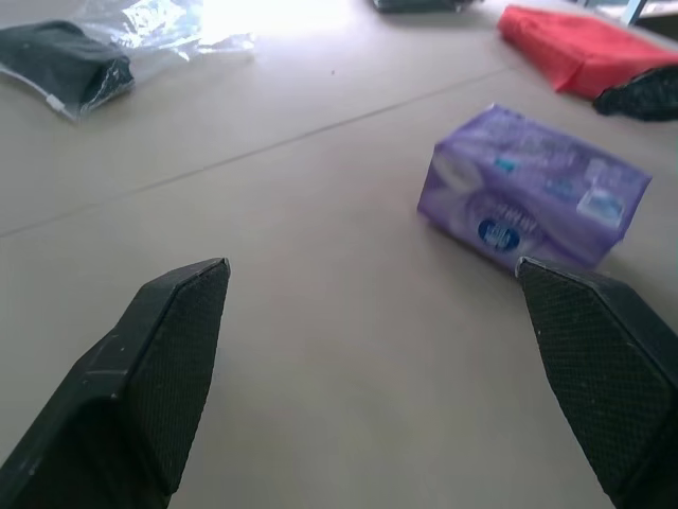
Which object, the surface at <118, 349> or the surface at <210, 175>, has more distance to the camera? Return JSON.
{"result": "surface at <210, 175>"}
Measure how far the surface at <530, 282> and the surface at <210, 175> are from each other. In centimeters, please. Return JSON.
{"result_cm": 26.4}
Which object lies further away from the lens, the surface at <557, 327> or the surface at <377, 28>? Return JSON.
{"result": "surface at <377, 28>"}
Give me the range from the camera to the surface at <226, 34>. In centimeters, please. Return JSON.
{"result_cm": 45.5}
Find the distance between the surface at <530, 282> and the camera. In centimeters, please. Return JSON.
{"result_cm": 9.7}
